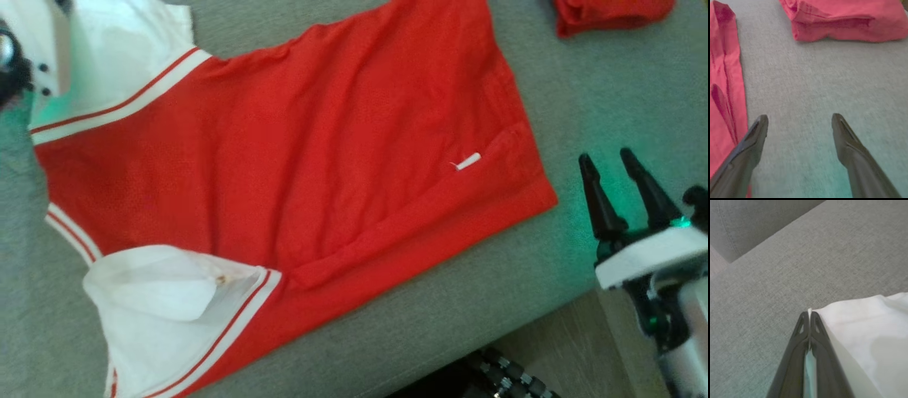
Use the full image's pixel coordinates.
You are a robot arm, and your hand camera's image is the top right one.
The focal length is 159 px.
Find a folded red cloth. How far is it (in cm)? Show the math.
Pixel: (845, 6)
Edge pixels: (784, 9), (903, 9)
Apparent size = 903 - 784 = 119 px
True size ~ 14.4 cm
Distance from the camera = focal length * true size / apparent size = 159 * 14.4 / 119 = 19.2 cm
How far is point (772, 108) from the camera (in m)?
0.14
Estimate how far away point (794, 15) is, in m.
0.17
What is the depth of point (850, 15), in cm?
16.9
